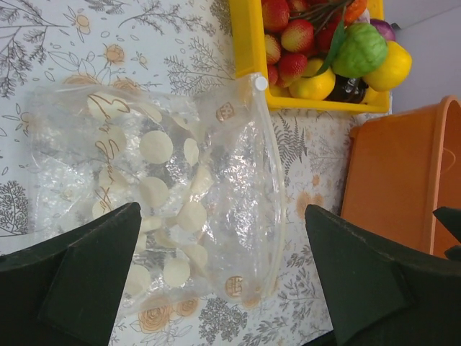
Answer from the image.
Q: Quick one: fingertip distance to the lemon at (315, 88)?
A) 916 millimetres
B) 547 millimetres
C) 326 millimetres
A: C) 326 millimetres
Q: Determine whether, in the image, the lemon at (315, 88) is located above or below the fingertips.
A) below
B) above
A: B) above
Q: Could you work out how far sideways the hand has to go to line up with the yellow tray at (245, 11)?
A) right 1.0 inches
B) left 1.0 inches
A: A) right 1.0 inches
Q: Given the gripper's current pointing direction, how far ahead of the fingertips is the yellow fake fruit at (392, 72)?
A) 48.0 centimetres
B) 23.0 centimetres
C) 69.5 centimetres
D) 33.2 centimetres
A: D) 33.2 centimetres
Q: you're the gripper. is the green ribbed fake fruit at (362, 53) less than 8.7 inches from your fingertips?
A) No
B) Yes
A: A) No
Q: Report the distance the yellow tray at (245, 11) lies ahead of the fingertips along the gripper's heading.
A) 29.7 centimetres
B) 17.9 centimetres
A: A) 29.7 centimetres
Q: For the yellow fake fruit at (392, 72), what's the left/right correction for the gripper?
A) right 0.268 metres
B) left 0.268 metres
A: A) right 0.268 metres
